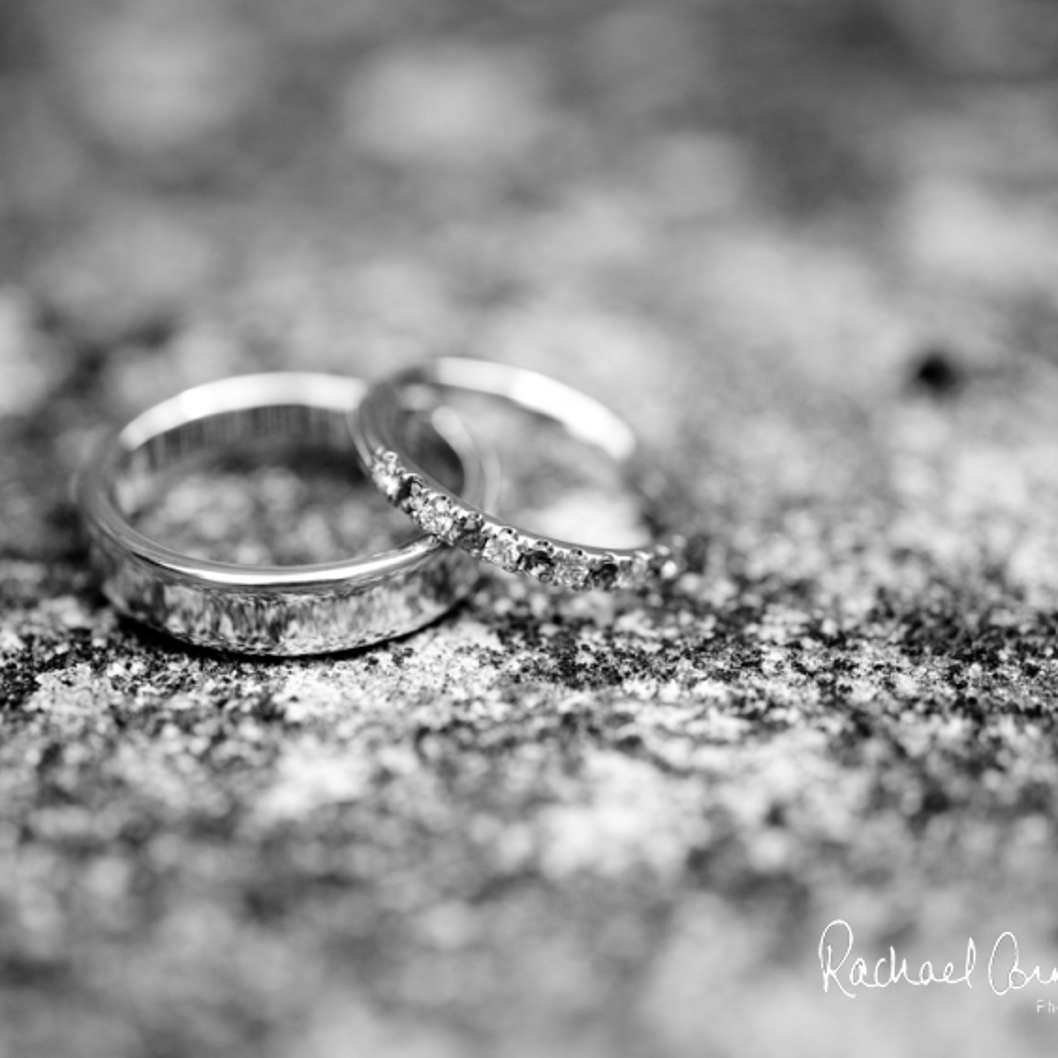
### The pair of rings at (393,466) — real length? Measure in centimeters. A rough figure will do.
Probably 3cm.

